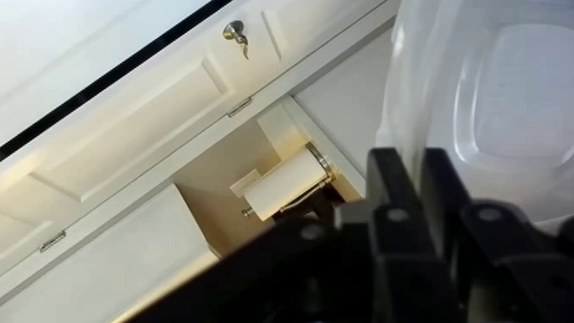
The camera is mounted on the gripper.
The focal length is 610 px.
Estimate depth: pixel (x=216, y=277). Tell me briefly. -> About 4.2 in from the camera.
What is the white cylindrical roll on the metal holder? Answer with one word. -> Towels
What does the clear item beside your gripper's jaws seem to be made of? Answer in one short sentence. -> It seems to be made of translucent plastic.
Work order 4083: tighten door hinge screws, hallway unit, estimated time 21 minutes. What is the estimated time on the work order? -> 21 minutes
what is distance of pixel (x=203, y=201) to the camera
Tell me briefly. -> That's 104.4 in.
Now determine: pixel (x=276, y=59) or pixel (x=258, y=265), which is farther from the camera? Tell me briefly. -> Looks like pixel (x=276, y=59).
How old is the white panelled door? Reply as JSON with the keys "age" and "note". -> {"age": null, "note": "The door's age can't be told from the photo."}
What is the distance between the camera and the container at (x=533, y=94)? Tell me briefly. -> It's about 8.9 in away.
